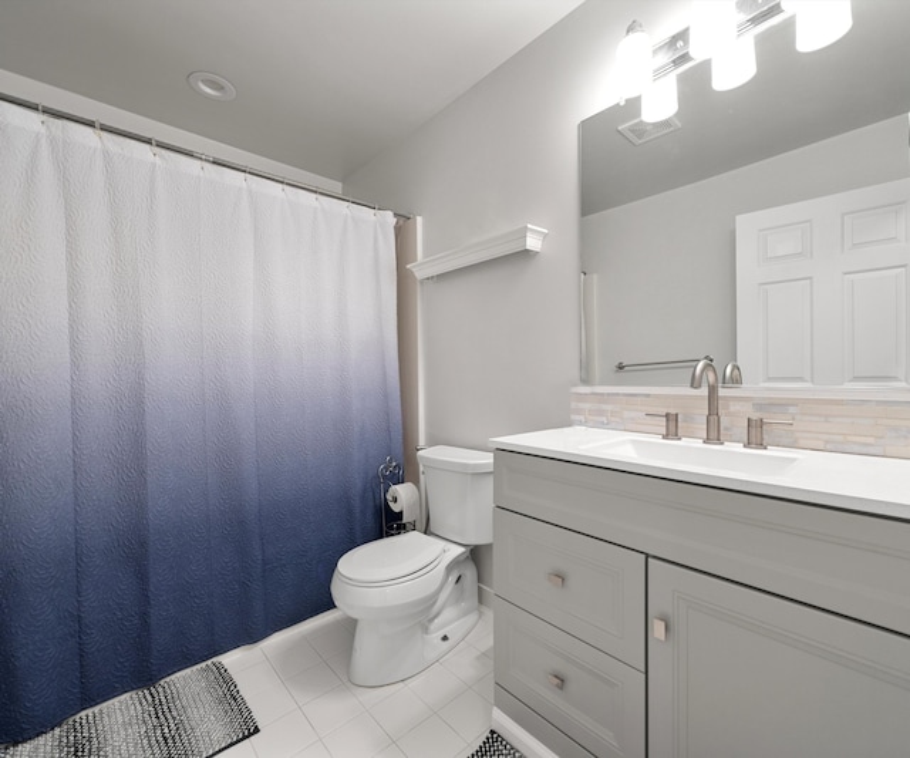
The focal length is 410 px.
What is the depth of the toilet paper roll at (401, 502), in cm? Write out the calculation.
Opposite edges: (406, 482), (406, 522)
Physical size ≈ 19.4 cm
Size in pixels = 522 - 482 = 40 px
Distance = focal length × physical size / size in pixels = 410 × 19.4 / 40 = 198.8 cm
